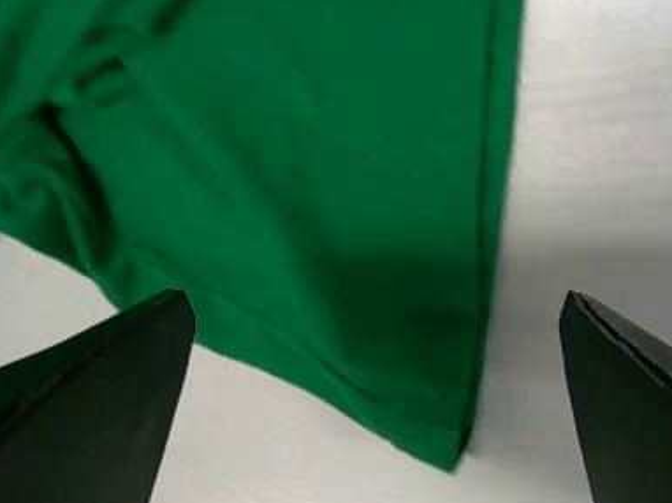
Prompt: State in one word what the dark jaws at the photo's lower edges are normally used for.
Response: Gripping

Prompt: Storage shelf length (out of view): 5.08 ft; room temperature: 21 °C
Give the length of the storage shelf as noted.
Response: 5.08 ft

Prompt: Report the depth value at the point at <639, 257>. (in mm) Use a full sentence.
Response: The range from the camera to the point at <639, 257> is 165mm.

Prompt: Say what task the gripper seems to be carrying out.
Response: Handling or folding fabric

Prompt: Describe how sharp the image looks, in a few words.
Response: Soft and slightly blurry

